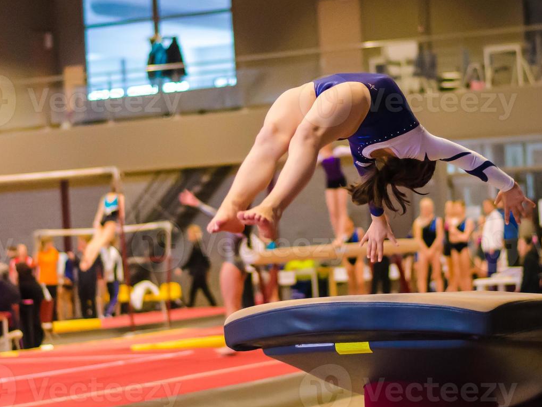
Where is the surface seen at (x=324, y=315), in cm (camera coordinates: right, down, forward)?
(13, 26, 185)

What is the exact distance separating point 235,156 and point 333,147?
6.01m

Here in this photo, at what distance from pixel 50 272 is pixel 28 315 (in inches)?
77.0

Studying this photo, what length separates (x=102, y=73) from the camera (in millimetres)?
12526

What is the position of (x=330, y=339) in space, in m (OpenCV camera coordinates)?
(0.14, 0.33, 1.90)

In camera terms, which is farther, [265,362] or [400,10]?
[400,10]

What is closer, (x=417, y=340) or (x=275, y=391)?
(x=417, y=340)

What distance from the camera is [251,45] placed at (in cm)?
1470

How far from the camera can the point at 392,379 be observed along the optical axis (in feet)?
6.65

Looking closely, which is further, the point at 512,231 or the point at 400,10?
the point at 400,10

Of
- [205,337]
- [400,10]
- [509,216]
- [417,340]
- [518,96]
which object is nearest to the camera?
[417,340]

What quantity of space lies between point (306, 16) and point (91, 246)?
26.1 ft

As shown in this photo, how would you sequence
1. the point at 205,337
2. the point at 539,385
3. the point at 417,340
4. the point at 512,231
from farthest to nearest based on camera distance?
the point at 512,231, the point at 205,337, the point at 539,385, the point at 417,340

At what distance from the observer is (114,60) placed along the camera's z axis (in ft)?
48.8

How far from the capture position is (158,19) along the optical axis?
15.3 metres

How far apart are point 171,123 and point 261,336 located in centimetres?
1108

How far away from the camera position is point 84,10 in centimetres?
1562

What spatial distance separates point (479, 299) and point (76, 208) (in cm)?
1333

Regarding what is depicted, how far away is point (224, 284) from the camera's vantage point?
5.42 metres

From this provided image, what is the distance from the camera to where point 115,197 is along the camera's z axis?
25.5ft

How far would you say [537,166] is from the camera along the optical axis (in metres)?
12.0

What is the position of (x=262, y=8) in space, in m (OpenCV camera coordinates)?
(-0.14, -3.58, 14.62)

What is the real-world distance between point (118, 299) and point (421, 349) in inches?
402
